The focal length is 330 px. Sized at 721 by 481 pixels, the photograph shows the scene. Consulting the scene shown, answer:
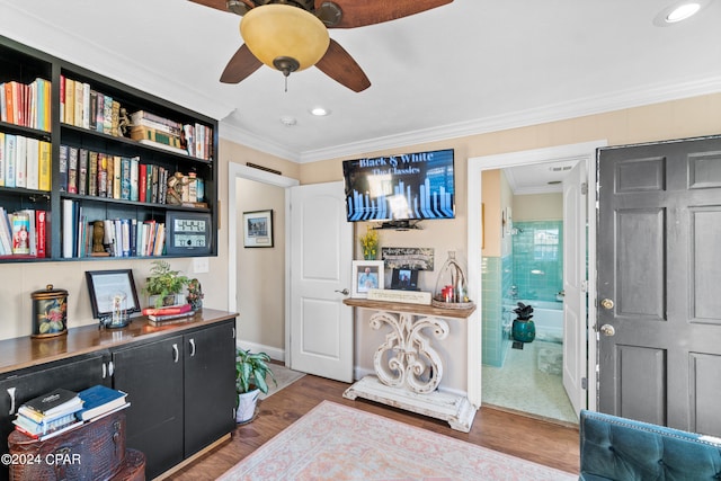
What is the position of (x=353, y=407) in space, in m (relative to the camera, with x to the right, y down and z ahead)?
(-0.06, 1.42, 2.79)

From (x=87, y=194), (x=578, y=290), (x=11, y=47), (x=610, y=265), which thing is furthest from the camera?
(x=578, y=290)

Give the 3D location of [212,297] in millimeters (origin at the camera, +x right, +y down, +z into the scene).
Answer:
(-1239, 480, 2736)

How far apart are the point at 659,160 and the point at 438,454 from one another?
2.35 m

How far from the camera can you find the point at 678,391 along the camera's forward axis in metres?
1.97

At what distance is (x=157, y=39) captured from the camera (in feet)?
5.52

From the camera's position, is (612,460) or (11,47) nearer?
(612,460)

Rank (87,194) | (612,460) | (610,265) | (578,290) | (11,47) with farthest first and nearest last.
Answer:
(578,290)
(610,265)
(87,194)
(11,47)
(612,460)

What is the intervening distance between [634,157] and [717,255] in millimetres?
727

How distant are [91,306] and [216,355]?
2.57ft

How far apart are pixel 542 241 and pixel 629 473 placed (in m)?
5.10

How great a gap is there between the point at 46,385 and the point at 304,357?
7.68 ft

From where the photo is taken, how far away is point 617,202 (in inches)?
84.7

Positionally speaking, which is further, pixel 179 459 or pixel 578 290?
pixel 578 290

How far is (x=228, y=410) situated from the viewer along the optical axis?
229cm

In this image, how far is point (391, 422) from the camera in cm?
253

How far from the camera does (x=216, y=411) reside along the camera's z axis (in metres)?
2.21

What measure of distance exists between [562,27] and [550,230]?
481cm

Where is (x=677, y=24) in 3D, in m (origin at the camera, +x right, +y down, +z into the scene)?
(1.51, -1.03, 1.56)

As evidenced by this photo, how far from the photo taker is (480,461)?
209 centimetres

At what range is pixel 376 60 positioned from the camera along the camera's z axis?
1.87 m

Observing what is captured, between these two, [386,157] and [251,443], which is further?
[386,157]

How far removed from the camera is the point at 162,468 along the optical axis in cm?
187
